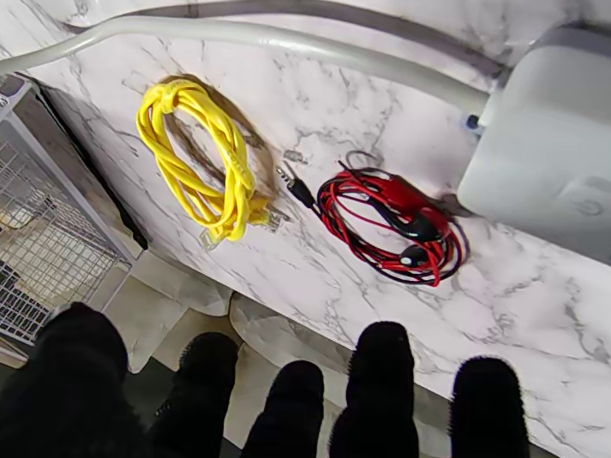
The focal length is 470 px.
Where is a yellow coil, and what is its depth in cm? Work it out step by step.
Position in the image: (224, 209)
Edges: (162, 84), (244, 230)
Span in the image = sqrt((244 - 162)**2 + (230 - 84)**2) = 167 px
True span ~ 8.8 cm
Distance from the camera = focal length * true span / span in the image = 470 * 8.8 / 167 = 24.8 cm
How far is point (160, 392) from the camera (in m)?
0.77
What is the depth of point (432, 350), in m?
0.35
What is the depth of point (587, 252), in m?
0.13
